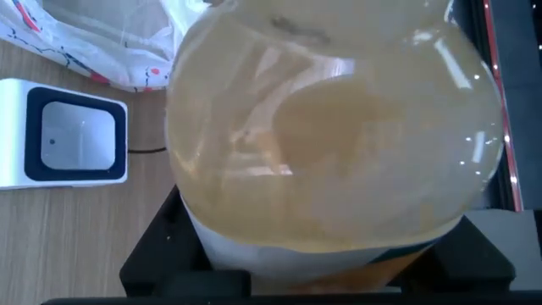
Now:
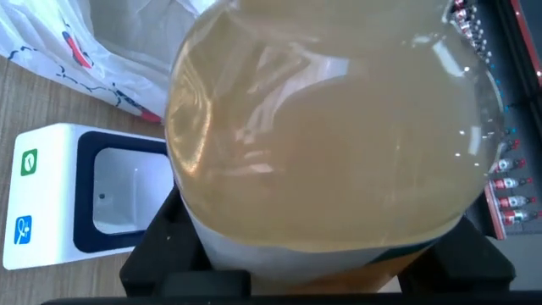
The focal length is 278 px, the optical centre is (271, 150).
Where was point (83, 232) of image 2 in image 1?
[33, 166]
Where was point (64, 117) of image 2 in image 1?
[17, 72]
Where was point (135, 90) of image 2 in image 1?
[83, 54]
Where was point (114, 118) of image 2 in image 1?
[66, 77]
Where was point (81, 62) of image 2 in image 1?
[31, 26]
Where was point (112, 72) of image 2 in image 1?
[59, 37]
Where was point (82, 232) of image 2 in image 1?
[32, 166]
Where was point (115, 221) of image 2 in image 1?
[61, 161]
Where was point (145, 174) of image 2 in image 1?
[92, 126]
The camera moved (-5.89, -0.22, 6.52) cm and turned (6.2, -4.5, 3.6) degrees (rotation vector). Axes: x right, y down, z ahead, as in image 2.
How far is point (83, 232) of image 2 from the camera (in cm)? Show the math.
Match in image 1: (33, 166)
Lens distortion: small
Corrected for the turn = (33, 166) rotated by (-6.2, 4.5, -3.6) degrees = (68, 208)
Parallax in y = 208 - 232 = -24 px
Pixels from centre = 208 - 150 = 58 px
Depth = (focal length * move down - pixels from centre * move ahead) / parallax = (278 * (-0.22) - 58 * 6.52) / (-24) = (-61.16 - 378.16) / (-24) = -439.32 / (-24) = 18.3 cm
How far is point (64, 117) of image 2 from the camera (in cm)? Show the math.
Match in image 1: (17, 72)
Lens distortion: small
Corrected for the turn = (17, 72) rotated by (-6.2, 4.5, -3.6) degrees = (56, 121)
Parallax in x = 56 - 64 = -8 px, too small to triangulate
Depth by eye ~ 23.7 cm
